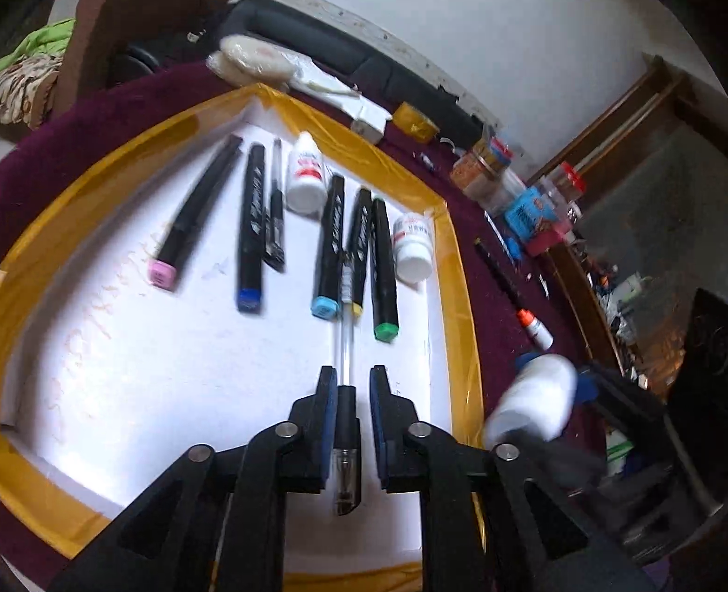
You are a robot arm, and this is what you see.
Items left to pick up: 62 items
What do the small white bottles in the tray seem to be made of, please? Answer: White plastic
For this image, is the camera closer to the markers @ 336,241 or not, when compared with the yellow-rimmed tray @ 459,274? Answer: Yes
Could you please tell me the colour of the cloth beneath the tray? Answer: The cloth is dark purple.
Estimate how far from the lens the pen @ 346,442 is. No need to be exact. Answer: 5 inches
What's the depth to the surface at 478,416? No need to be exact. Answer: 6 inches
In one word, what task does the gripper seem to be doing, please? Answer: Sorting
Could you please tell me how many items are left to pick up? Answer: 62 items
